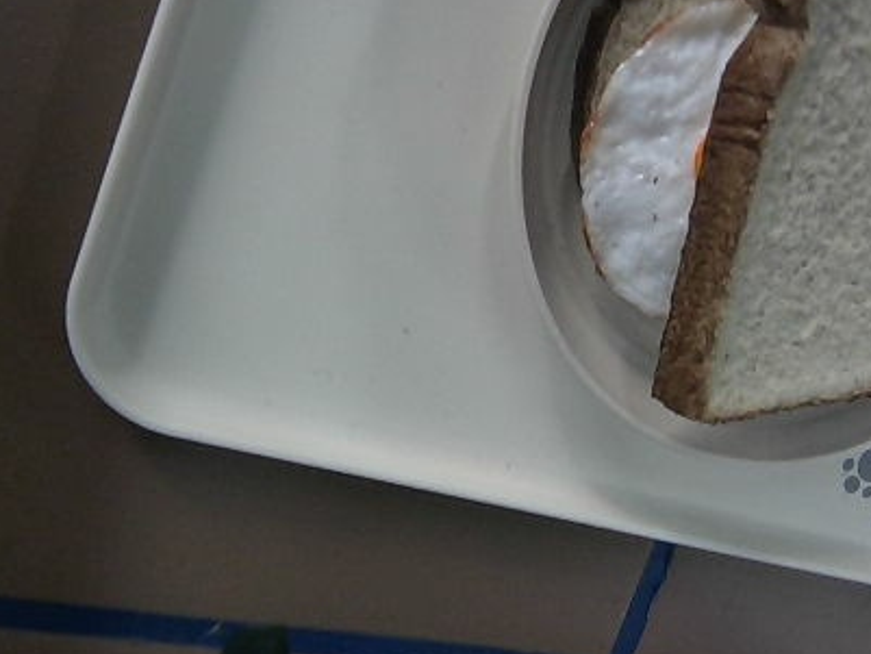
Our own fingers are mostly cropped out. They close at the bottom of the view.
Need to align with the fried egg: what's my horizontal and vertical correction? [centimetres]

Roughly 2.2 centimetres right and 8.6 centimetres up.

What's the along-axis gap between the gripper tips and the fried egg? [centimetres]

11.0 centimetres from the fingertips.

